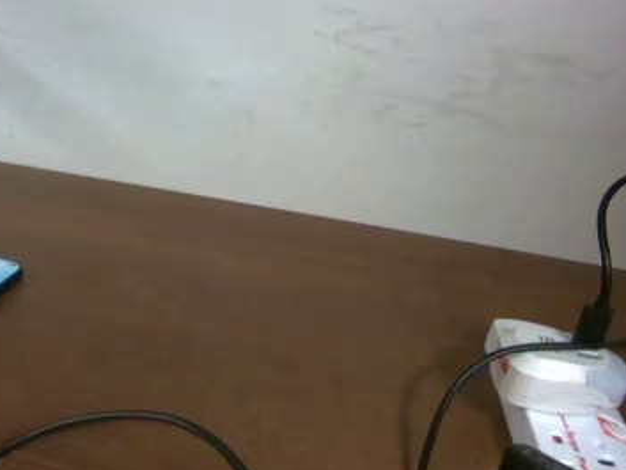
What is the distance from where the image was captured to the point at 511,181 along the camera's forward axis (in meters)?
0.61

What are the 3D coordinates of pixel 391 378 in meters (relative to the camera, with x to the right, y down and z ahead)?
(0.052, 0.099, 0.406)

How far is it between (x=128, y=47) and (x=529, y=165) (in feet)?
1.37

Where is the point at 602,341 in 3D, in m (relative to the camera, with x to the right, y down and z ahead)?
(0.170, 0.064, 0.369)

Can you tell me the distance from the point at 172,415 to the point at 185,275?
0.550 ft

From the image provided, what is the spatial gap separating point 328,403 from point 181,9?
1.316ft

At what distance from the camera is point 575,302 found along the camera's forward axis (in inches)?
22.06

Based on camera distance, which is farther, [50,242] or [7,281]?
[50,242]

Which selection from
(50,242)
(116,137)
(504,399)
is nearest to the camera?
(504,399)

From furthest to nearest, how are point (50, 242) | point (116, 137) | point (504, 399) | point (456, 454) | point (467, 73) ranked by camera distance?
point (116, 137), point (467, 73), point (50, 242), point (504, 399), point (456, 454)

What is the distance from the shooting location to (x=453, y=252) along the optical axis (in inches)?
24.09

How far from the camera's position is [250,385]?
0.37 meters

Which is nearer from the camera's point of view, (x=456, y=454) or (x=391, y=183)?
(x=456, y=454)

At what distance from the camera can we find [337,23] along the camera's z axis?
556 millimetres

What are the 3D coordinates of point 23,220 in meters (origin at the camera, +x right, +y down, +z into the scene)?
(-0.275, -0.014, 0.514)

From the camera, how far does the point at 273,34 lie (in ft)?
1.85

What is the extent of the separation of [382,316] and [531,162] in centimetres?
24.3

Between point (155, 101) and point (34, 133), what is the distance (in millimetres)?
150

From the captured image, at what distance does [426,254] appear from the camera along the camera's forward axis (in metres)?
0.60

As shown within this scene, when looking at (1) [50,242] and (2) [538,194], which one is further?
(2) [538,194]

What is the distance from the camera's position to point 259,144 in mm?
609

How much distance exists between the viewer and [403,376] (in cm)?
41.1

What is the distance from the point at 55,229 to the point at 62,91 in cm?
17.5
